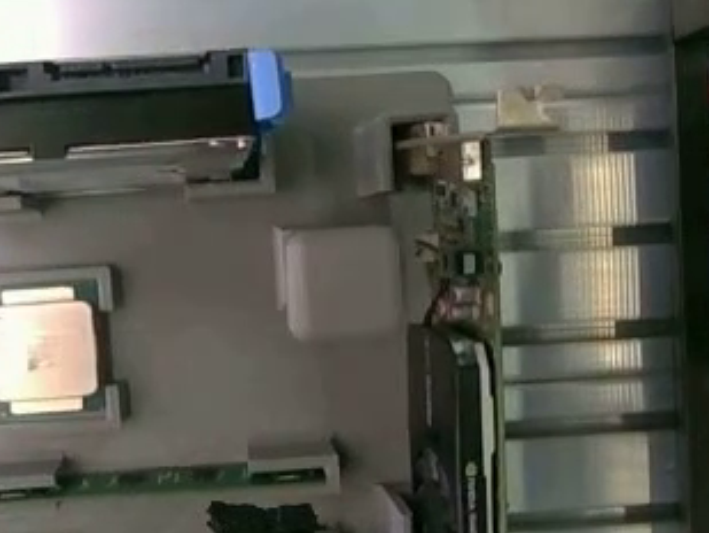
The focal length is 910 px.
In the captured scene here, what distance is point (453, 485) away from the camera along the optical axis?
315mm

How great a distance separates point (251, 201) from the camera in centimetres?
36.6

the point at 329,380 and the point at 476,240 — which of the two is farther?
the point at 329,380

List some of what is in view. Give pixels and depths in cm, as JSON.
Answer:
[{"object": "upright blue-labelled hard drive", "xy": [47, 118], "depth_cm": 21.1}, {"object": "upright expansion card", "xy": [460, 387], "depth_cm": 30.6}, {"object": "square silver CPU", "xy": [47, 348], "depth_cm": 34.2}]

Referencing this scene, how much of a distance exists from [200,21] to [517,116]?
0.539 feet

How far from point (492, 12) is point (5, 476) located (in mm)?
273

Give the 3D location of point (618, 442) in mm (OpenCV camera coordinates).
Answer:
(111, 75, 403)

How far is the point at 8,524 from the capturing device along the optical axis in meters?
0.356

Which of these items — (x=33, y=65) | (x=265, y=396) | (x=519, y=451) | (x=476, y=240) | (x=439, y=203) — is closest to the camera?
(x=33, y=65)

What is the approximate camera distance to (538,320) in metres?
0.396

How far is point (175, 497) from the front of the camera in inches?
14.37

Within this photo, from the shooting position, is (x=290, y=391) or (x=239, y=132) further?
(x=290, y=391)

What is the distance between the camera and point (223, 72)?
217 mm

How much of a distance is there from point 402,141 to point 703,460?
18.2 centimetres

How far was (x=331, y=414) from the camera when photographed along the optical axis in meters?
0.374

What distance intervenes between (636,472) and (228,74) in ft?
0.899

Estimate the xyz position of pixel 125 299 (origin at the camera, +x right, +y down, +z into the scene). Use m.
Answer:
(-0.093, 0.014, 0.359)

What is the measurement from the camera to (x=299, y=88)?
370mm
